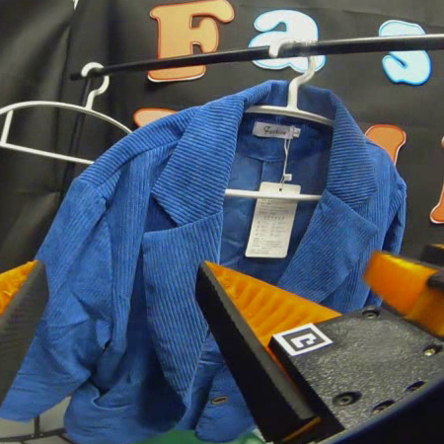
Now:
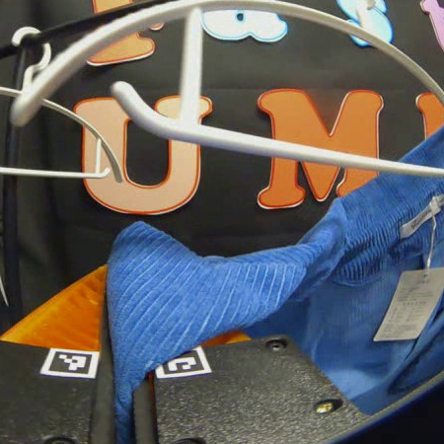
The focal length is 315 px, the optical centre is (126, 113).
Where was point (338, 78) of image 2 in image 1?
[367, 111]
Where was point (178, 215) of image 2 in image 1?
hidden
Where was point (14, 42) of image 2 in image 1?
[82, 73]
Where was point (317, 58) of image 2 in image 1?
[348, 91]
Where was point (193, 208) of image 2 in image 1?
hidden
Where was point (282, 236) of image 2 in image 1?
hidden
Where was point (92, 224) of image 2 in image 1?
hidden
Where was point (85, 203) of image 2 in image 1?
hidden
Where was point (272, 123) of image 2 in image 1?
hidden
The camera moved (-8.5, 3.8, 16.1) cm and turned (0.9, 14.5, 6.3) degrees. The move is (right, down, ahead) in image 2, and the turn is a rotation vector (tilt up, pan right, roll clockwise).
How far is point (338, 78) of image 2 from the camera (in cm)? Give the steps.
In image 1: (367, 111)
Lens distortion: too large to triangulate
Depth ≈ 67.0 cm
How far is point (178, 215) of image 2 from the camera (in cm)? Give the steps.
In image 1: hidden, so can't triangulate
Depth ≈ 68.3 cm
